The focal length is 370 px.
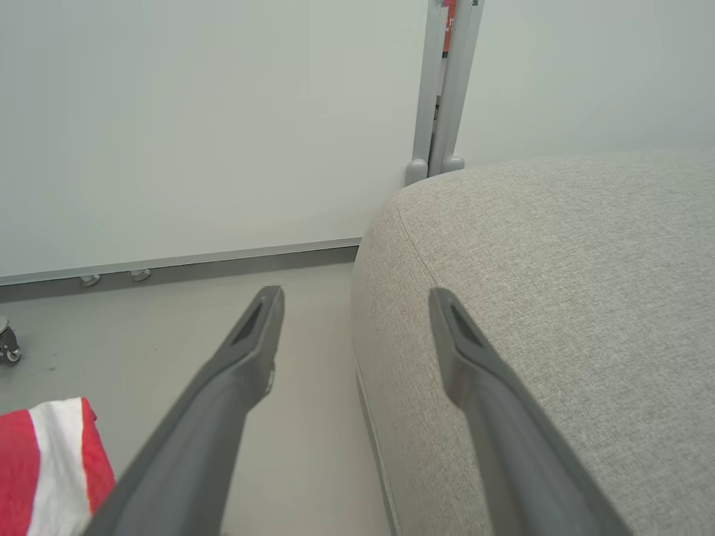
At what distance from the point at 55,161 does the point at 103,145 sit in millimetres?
83

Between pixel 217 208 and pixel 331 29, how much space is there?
34.2cm

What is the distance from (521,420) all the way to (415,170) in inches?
24.60

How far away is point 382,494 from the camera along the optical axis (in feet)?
1.50

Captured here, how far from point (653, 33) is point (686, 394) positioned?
683mm

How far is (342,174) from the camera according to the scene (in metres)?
0.65

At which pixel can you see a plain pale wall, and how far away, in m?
(165, 112), 0.524 m

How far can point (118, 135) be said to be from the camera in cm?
53.1

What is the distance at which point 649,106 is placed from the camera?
67.4 cm

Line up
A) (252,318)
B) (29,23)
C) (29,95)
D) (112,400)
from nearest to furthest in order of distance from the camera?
(252,318), (29,23), (29,95), (112,400)

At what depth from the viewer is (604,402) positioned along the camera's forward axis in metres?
0.19

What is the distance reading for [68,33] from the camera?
43.9 centimetres

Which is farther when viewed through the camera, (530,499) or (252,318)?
(252,318)

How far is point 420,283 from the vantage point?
0.957 feet

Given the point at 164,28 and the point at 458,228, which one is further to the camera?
the point at 164,28

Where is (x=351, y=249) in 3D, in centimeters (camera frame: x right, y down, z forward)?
(-1.3, -4.1, 83.3)

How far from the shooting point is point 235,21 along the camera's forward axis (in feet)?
1.55

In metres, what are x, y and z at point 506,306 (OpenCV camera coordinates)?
(0.097, 0.025, 0.243)
